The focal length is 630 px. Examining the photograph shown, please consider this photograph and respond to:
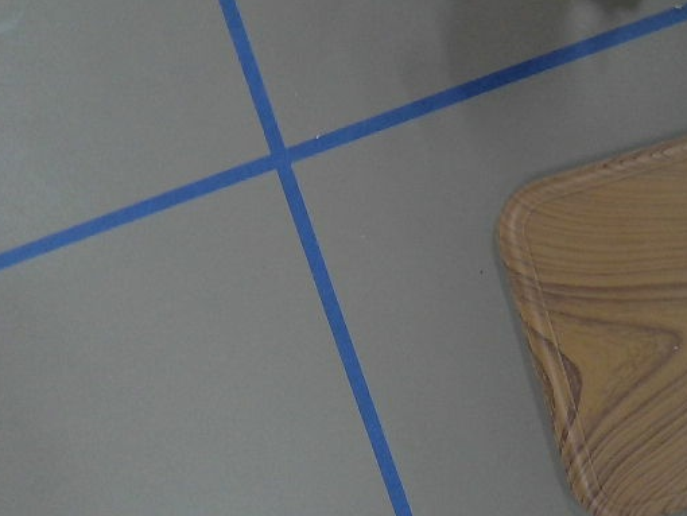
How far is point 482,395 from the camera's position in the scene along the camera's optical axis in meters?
0.413

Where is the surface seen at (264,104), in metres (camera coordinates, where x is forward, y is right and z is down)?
(0.437, -0.054, -0.105)

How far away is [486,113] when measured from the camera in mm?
423

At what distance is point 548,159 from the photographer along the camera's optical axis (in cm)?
41.6

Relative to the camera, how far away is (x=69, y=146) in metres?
0.451

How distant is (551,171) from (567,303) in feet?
0.291

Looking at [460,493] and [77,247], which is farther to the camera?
[77,247]

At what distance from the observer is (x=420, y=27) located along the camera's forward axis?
0.428m

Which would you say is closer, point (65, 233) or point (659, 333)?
point (659, 333)

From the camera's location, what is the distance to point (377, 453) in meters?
0.416

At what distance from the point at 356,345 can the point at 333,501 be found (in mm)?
107

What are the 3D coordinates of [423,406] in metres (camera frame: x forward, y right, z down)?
(0.418, 0.054, 0.100)

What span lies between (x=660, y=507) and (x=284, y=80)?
374mm

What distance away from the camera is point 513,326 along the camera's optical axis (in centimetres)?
41.2

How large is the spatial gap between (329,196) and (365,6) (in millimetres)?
131

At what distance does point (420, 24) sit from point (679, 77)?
17.6 cm

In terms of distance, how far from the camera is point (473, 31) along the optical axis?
42.3cm

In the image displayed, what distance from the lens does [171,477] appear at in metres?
0.434

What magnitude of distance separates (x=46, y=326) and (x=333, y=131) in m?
0.243

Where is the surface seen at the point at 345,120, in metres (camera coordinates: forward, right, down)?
(0.431, 0.002, -0.094)
